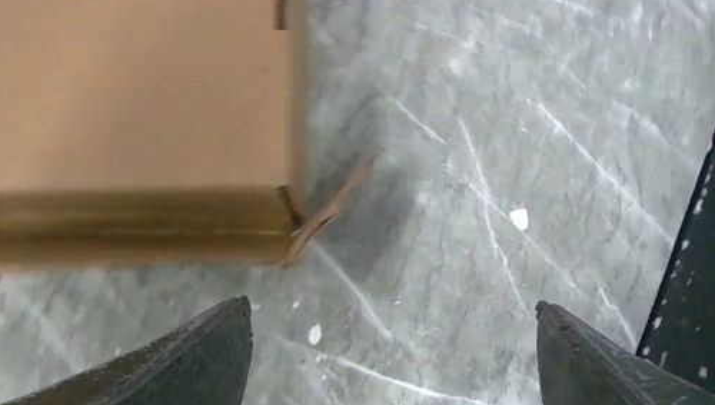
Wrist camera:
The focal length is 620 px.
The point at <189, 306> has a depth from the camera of 269 millimetres.
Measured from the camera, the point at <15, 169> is 221 millimetres away.
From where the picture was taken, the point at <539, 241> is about 278 millimetres away.
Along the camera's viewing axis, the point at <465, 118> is 294 millimetres out.
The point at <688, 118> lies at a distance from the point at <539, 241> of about 103 millimetres.
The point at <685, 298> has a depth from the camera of 270 millimetres.
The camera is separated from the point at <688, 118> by 296 millimetres.
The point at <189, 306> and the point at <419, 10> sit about 178 millimetres from each other.
